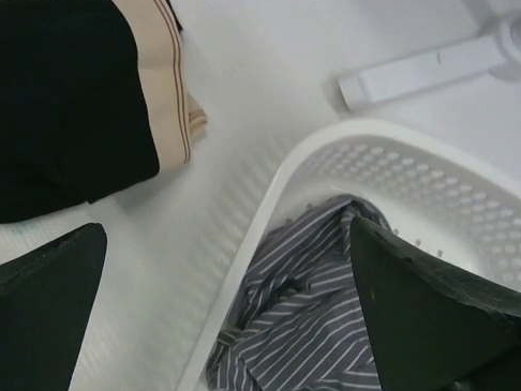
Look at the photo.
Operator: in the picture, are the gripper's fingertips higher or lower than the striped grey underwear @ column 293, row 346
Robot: higher
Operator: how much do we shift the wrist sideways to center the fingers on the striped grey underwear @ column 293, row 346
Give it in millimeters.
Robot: right by 37 millimeters
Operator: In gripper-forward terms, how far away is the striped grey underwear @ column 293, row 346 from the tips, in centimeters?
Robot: 0.6 centimeters
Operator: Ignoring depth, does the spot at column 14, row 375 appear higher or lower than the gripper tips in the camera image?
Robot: lower
